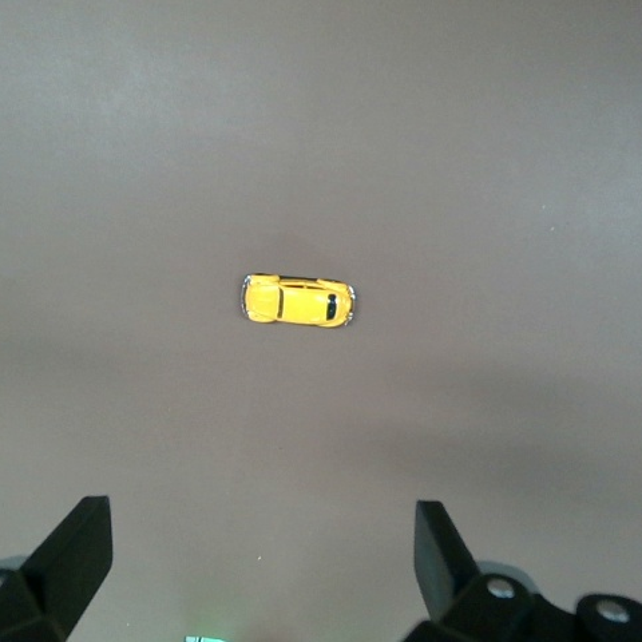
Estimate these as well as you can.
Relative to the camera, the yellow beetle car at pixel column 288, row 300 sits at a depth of 19.7 in.
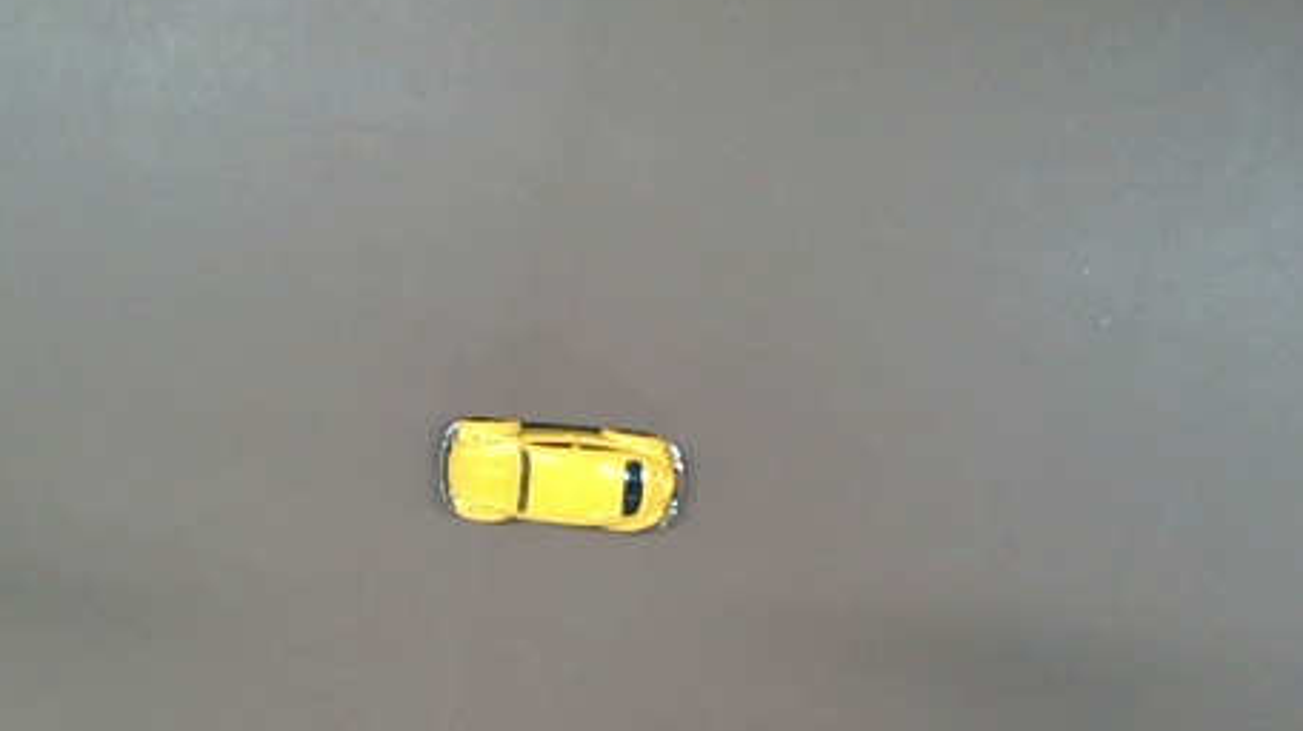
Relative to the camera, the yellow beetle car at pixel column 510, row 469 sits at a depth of 19.8 in.
